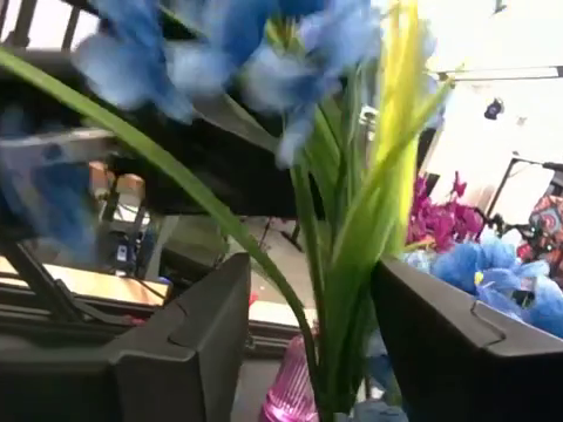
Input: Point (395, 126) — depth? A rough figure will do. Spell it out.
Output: ten centimetres
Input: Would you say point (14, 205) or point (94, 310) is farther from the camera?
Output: point (94, 310)
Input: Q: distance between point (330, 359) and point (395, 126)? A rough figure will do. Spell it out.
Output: six centimetres
